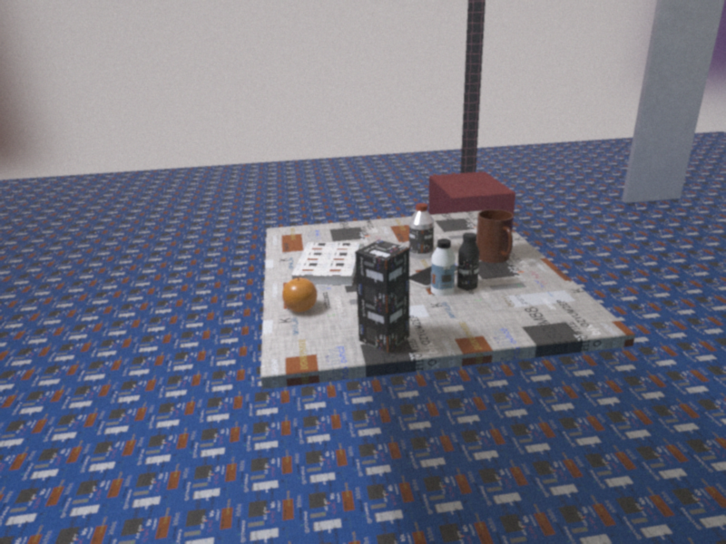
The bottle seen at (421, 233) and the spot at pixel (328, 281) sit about 0.9 ft from each other.
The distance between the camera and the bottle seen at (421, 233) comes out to 4.5 ft.
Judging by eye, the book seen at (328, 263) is 4.3 ft from the camera.
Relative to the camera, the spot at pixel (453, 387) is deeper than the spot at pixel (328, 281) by 2.4 ft.
